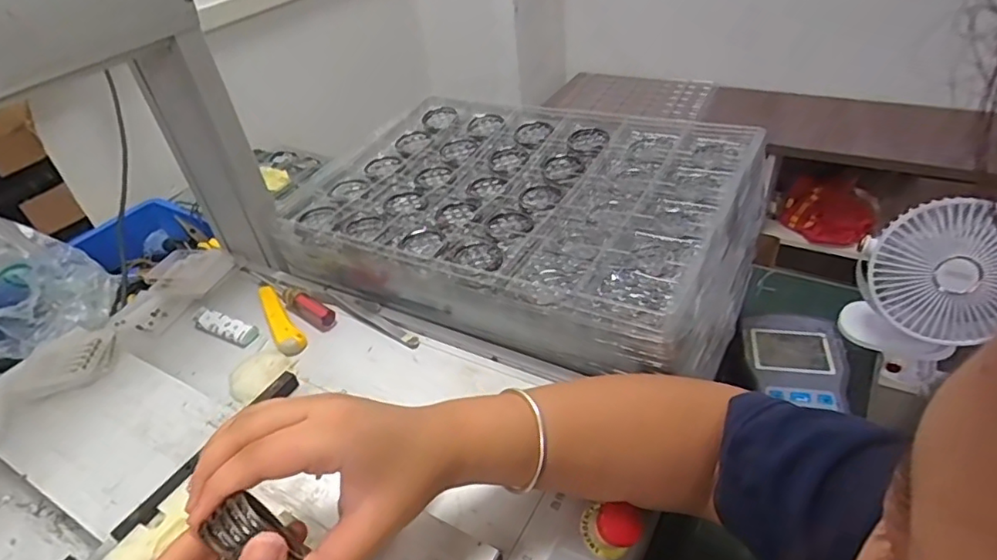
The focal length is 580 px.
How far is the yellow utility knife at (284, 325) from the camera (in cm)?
57.8
